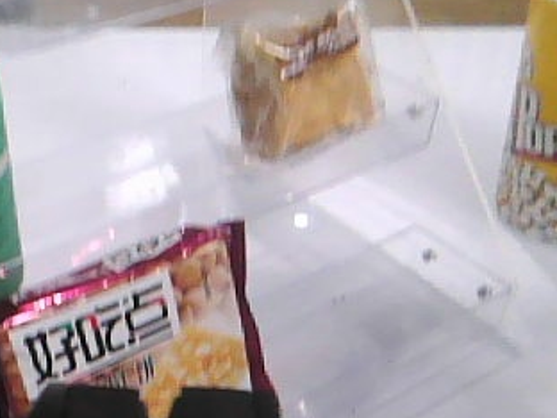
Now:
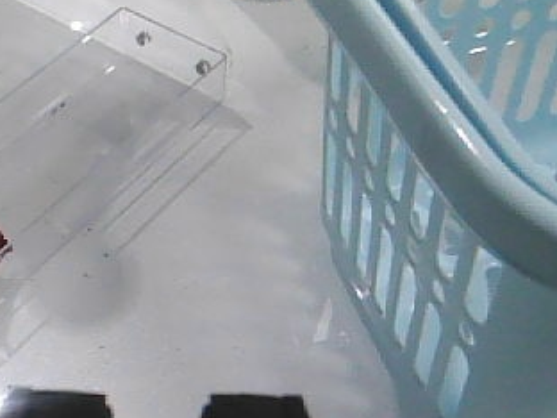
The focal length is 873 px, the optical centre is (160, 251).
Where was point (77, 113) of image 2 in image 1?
[356, 308]
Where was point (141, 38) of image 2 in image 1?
[427, 256]
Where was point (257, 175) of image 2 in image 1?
[525, 404]
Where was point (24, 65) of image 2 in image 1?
[313, 257]
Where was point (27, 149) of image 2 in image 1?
[306, 330]
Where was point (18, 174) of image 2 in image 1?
[295, 350]
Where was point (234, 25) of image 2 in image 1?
[516, 261]
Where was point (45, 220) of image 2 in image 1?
[314, 396]
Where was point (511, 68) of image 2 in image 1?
out of view
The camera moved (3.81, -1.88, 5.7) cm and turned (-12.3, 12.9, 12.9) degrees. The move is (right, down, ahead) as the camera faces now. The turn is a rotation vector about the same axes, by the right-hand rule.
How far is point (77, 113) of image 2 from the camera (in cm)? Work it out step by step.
Same point in image 1: (356, 308)
Lens distortion: small
With the camera's turn undone = (356, 308) rotated by (12.3, -12.9, -12.9) degrees = (145, 98)
Disparity in x = 145 - 77 = 68 px
Pixels from centre = 145 - 160 = -15 px
Depth = (focal length × move right - pixels from centre × move ahead) / disparity = (873 × 3.81 - (-15) × 5.7) / 68 = (3326.13 - (-85.5)) / 68 = 3411.63 / 68 = 50.2 cm
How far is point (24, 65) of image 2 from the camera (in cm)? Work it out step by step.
Same point in image 1: (313, 257)
Lens distortion: small
With the camera's turn undone = (313, 257) rotated by (12.3, -12.9, -12.9) degrees = (93, 56)
Disparity in x = 93 - 24 = 69 px
Pixels from centre = 93 - 160 = -67 px
Depth = (focal length × move right - pixels from centre × move ahead) / disparity = (873 × 3.81 - (-67) × 5.7) / 69 = (3326.13 - (-381.9)) / 69 = 3708.03 / 69 = 53.7 cm
